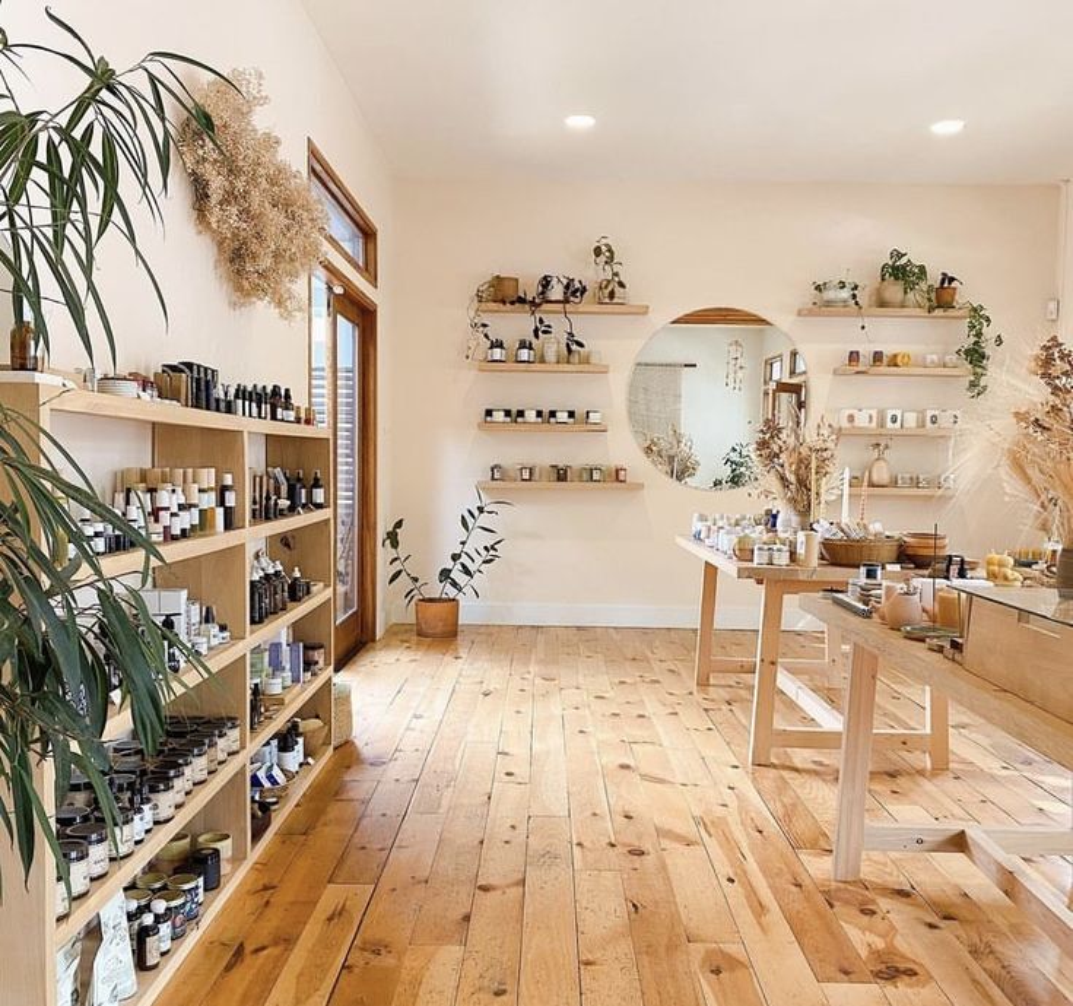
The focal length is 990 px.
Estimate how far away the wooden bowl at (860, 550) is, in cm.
352.3
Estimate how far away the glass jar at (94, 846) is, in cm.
180.0
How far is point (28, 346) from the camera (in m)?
1.62
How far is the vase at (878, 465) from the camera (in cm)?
627.3
